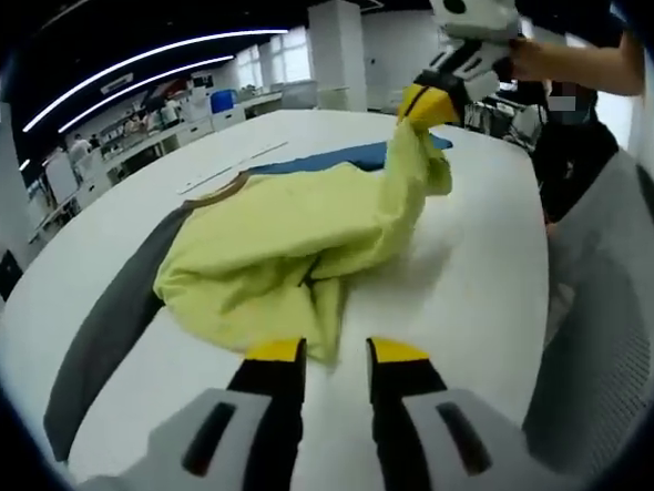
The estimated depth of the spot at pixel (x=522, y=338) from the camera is 5.1 inches.
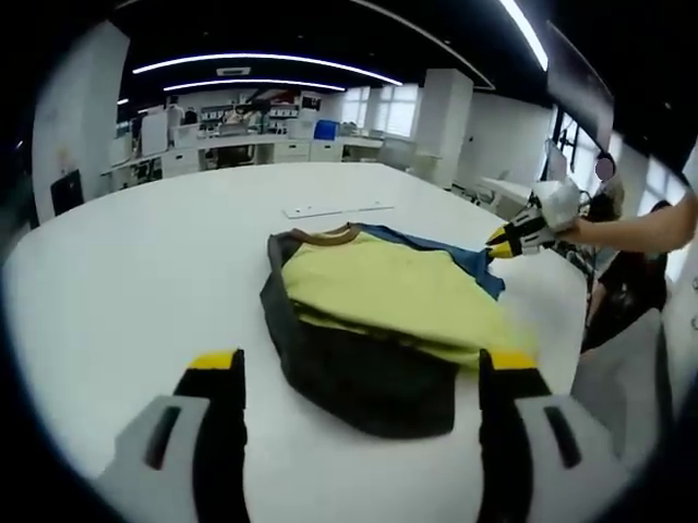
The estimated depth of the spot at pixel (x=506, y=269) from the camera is 16.8 inches.
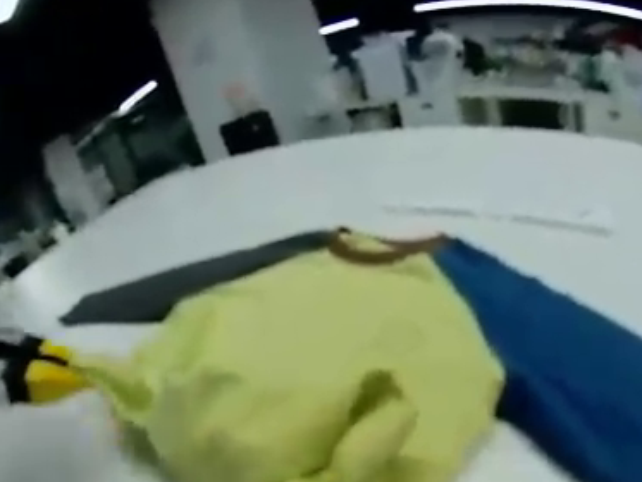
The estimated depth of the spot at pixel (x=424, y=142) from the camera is 32.3 inches.
